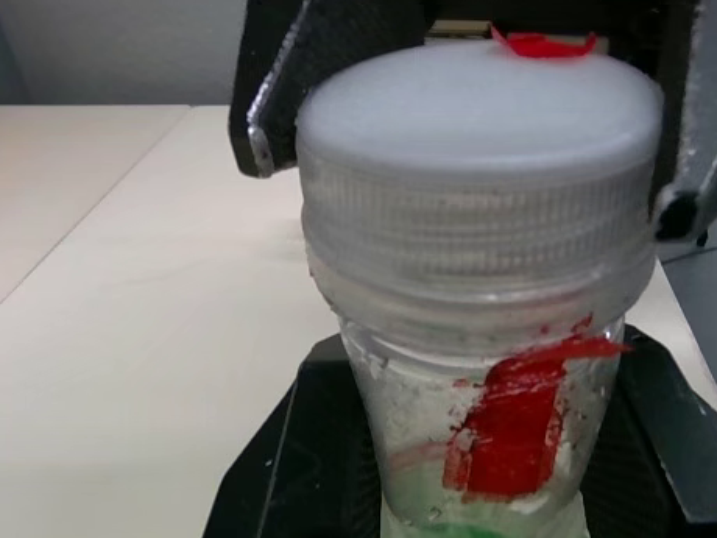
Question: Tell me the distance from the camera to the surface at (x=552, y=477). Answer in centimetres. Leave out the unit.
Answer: 6.5

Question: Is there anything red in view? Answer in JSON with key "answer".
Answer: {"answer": "yes"}

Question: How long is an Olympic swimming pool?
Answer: 50 metres

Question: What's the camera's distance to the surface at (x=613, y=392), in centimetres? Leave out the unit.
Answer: 6.5

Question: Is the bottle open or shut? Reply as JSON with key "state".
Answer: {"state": "shut"}

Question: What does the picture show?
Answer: A close-up of a clear plastic container with a whitish screw lid and red marks, between dark gripper parts above a pale surface.

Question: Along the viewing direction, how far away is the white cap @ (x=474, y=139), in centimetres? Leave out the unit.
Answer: 5.2

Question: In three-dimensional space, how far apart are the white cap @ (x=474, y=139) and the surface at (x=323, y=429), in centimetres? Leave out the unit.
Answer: 3.4

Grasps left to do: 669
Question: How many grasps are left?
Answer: There are 669 grasps left to do.

